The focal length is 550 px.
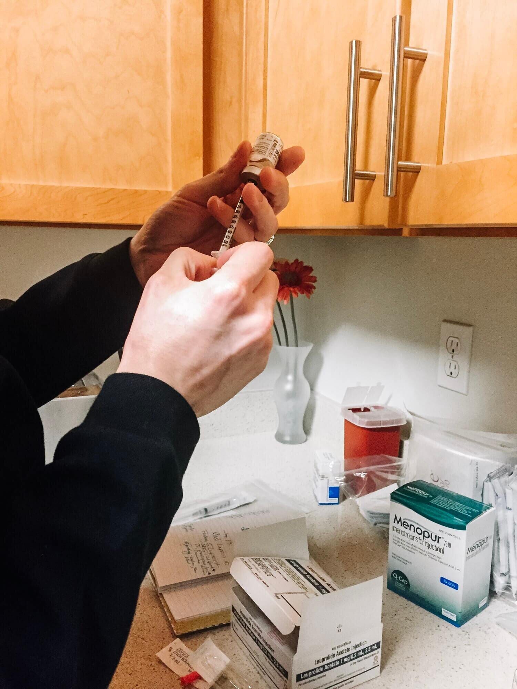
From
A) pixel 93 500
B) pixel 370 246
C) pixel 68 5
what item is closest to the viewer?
pixel 93 500

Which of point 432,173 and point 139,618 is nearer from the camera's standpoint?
point 432,173

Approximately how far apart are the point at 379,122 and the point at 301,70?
239 mm

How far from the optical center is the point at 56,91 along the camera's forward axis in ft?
2.88

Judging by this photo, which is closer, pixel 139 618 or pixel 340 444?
pixel 139 618

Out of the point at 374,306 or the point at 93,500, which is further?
the point at 374,306

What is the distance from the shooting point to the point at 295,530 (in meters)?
0.76

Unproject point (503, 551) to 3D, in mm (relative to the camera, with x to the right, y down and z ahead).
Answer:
(336, 284, 752)

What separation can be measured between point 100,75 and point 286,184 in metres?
0.42

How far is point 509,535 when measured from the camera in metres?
0.75

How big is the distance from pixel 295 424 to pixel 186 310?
3.15ft

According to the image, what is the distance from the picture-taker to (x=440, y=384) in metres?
1.04

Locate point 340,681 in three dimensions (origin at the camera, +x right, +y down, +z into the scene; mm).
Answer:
(92, 379, 617)

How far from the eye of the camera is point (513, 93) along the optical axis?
0.50m

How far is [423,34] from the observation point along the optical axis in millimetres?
604

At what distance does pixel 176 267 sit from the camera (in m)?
0.51

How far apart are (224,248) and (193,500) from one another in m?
0.60

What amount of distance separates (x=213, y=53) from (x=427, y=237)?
52cm

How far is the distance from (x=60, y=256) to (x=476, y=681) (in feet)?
3.70

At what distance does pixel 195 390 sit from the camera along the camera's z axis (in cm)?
45

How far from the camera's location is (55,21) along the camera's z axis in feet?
2.81

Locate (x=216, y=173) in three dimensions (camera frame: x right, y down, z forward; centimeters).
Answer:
(-6, -25, 79)

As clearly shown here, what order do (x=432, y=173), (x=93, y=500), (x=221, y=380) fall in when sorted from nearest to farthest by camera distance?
(x=93, y=500) → (x=221, y=380) → (x=432, y=173)
